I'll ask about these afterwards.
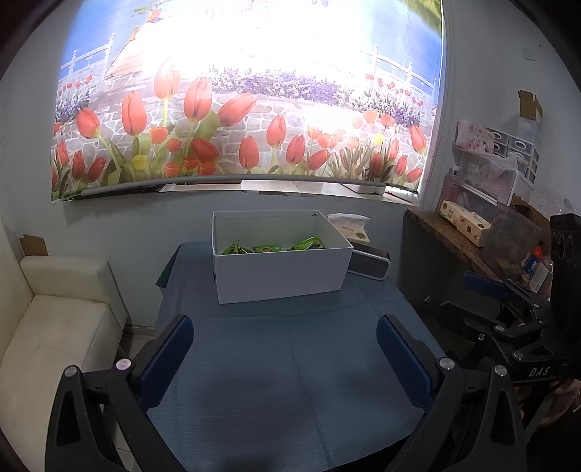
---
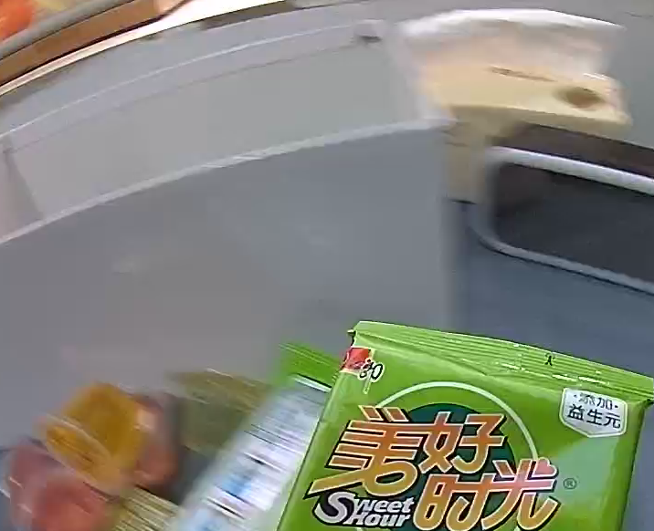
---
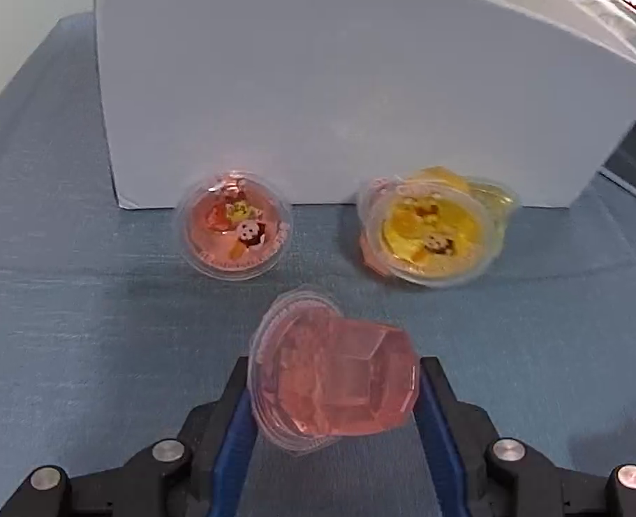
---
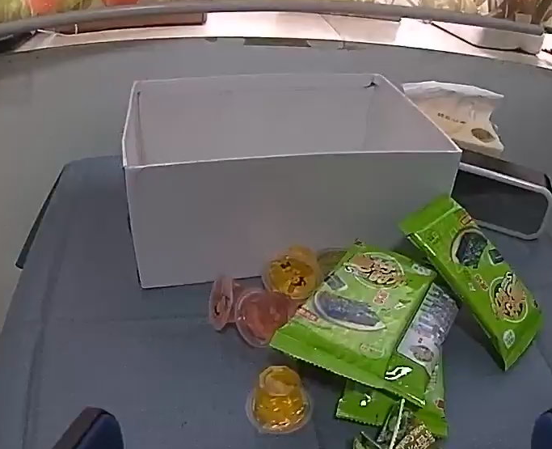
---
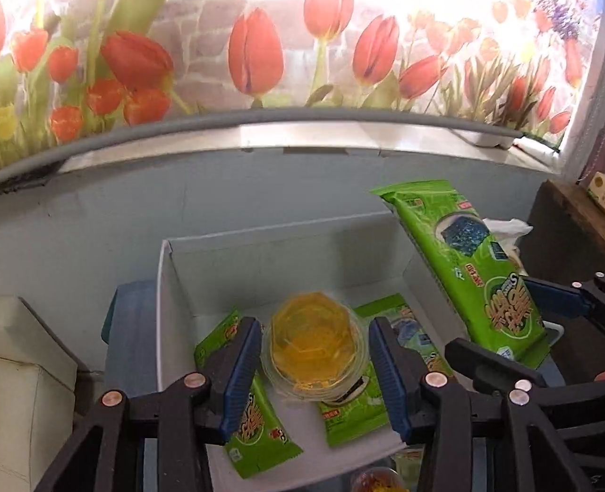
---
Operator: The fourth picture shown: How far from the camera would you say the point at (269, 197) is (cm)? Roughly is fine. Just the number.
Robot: 40
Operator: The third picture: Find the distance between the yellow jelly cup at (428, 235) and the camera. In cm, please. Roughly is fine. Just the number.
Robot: 15
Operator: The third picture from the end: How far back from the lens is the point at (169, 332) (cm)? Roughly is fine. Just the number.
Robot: 16
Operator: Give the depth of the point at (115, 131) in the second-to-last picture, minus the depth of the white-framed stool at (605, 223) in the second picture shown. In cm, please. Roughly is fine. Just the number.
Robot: 43
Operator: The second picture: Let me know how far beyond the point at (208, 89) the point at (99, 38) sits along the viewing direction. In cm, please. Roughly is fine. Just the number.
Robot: 16
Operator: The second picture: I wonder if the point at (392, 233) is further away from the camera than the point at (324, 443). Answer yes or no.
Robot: yes
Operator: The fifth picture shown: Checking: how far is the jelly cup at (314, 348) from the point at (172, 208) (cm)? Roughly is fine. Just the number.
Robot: 36
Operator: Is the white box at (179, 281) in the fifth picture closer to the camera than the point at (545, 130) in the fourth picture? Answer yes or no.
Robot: yes
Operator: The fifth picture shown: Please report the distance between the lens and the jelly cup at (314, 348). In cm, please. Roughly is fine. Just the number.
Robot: 10
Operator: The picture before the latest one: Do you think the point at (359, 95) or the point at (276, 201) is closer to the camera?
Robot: point at (276, 201)
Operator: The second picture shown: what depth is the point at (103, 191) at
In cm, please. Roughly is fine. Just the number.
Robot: 42
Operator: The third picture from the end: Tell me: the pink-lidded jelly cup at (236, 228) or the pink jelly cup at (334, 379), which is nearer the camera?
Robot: pink jelly cup
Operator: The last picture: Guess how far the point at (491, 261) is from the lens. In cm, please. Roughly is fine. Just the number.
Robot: 15
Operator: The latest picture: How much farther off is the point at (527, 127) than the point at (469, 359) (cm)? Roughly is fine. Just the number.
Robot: 33
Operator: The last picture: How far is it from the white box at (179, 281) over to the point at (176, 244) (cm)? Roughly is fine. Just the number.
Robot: 5
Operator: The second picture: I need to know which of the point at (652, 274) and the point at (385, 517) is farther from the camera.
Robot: point at (652, 274)
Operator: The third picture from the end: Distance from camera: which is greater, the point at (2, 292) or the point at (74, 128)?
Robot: point at (74, 128)
